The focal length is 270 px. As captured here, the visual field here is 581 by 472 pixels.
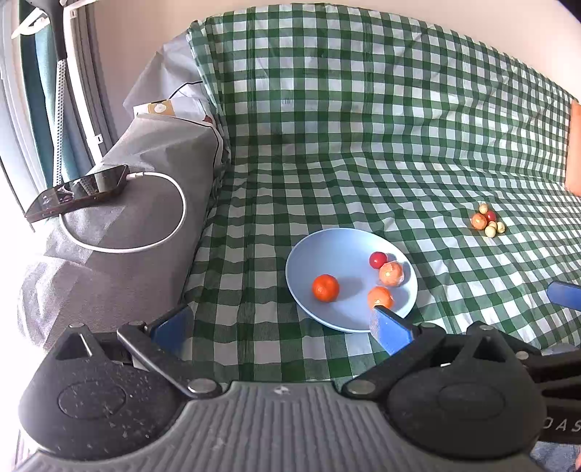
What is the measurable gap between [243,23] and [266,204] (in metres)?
0.472

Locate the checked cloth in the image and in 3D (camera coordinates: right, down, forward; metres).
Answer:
[363,145], at (0.207, -0.252, 0.647)

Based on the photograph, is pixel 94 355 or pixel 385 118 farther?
pixel 385 118

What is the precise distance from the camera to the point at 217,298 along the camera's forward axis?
35.5 centimetres

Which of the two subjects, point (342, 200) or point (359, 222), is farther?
point (342, 200)

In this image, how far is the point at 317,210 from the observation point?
0.510m

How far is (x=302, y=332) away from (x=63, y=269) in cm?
27.7

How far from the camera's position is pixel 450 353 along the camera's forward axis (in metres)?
0.079

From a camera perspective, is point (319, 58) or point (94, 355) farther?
point (319, 58)

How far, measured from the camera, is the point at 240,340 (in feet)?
1.019

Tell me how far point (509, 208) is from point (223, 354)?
0.742 metres

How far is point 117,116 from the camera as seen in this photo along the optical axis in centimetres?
77.1

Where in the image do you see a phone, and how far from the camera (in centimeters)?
(78, 192), 25.9 centimeters

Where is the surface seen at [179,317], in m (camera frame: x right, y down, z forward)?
(-0.050, 0.036, 0.121)

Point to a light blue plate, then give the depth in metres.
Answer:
(326, 250), 0.419 metres

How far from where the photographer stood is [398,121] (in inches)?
24.26

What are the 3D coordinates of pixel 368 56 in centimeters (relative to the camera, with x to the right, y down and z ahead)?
(21.4, -46.5, 53.6)

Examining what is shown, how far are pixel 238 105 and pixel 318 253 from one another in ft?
1.389

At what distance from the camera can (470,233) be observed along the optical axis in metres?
0.463

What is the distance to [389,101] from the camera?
1.952 ft
